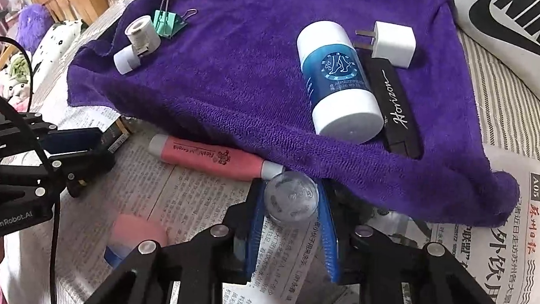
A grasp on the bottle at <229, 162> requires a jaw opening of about seventeen millimetres.
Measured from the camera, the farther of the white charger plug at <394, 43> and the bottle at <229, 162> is the white charger plug.
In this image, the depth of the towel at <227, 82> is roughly one hundred sixty-seven millimetres.
